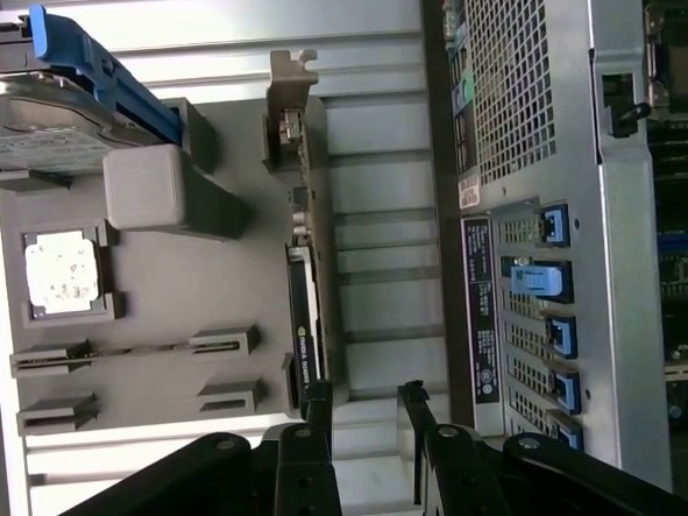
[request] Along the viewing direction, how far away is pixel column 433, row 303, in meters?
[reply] 0.310 m.
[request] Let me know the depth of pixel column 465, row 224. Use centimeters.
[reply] 29.3 cm.
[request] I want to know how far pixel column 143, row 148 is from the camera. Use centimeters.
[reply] 16.0 cm.
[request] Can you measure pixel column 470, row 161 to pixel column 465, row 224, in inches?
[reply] 1.7 in.
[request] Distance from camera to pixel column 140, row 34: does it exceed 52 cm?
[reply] No.
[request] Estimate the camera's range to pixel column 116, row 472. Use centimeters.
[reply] 31.0 cm.
